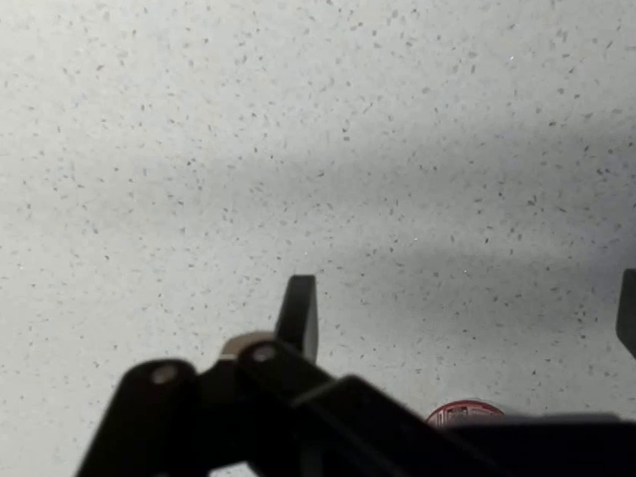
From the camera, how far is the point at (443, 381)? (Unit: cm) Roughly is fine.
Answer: 32 cm
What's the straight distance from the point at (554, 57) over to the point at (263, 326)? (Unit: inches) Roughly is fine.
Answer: 8 in
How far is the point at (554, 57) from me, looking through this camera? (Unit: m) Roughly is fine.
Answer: 0.25 m
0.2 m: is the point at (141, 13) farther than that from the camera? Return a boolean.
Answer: true
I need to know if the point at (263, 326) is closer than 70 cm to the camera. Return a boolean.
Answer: true
